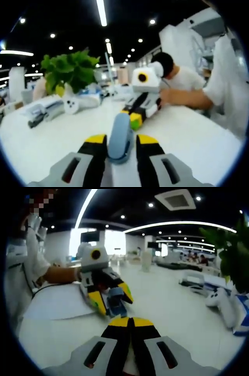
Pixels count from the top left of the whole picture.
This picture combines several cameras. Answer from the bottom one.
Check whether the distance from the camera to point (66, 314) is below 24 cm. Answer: Yes.
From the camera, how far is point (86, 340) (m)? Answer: Depth: 0.083 m.
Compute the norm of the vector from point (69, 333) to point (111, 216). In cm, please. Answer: About 466.6 cm, straight-line.
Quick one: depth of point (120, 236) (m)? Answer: Point (120, 236) sits about 5.111 m away.
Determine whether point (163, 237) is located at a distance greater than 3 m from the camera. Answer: Yes.
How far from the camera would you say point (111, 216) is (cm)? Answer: Approximately 323.9 cm.
